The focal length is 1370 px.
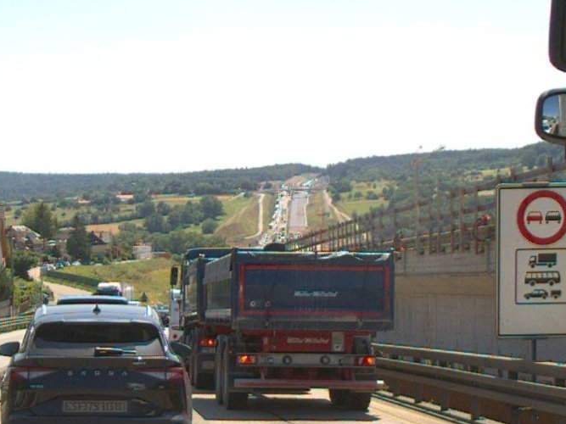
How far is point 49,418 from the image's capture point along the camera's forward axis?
39.1ft

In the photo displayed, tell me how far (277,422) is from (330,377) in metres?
3.31

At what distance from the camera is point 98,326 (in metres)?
12.2

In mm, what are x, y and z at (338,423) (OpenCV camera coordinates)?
(793, 2893, 19753)

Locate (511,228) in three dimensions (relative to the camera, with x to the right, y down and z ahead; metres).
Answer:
(3.07, 0.23, 19.19)

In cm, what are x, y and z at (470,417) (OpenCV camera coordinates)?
(278, 293, 2078)

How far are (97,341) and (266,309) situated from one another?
901 centimetres

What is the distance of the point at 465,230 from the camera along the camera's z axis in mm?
37959

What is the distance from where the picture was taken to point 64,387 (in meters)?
11.9

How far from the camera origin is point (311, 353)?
71.3 ft

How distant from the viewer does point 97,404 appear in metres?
11.9

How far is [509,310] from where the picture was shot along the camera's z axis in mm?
19243

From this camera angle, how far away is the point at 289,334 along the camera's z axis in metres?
21.6

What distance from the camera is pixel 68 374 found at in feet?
39.1
